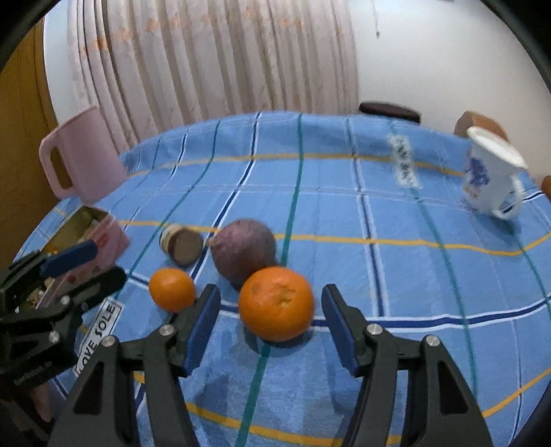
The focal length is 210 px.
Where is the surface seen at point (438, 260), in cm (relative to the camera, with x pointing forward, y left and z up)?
(14.0, -14.9, -2.2)

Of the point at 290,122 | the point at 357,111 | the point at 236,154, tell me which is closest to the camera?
the point at 290,122

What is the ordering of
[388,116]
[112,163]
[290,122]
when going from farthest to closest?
[388,116]
[112,163]
[290,122]

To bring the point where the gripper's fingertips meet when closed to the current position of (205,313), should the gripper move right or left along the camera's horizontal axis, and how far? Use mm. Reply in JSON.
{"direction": "left", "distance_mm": 30}

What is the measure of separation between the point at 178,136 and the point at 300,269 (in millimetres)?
379

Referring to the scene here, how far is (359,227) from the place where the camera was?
186mm

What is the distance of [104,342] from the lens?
0.057 meters

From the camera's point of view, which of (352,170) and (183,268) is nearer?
(183,268)

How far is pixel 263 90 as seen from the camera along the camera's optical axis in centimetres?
113.3

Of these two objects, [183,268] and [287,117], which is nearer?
[183,268]

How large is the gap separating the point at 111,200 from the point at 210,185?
9.35 inches

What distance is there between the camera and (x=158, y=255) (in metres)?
0.197

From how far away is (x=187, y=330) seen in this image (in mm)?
74

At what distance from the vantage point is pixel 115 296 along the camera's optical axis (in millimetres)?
163

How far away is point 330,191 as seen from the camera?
235 mm

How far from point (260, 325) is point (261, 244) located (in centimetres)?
5.2

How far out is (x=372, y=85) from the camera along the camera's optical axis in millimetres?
1684

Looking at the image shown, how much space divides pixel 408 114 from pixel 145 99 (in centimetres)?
194.2

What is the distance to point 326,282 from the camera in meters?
0.150

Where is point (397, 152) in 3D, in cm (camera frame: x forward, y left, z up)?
(24.7, -18.5, 12.0)

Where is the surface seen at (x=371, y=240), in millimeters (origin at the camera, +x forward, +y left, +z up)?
(172, -91, -4)

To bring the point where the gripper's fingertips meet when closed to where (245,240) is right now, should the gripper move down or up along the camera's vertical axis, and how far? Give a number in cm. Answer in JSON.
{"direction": "up", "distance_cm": 3.3}

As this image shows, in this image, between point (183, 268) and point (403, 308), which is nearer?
point (403, 308)

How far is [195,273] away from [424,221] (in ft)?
0.765

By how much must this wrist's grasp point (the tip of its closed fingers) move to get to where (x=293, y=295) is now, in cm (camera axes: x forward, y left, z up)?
(-1.7, -1.3, 0.3)

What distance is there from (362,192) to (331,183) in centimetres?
4.0

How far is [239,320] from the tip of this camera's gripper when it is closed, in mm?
34
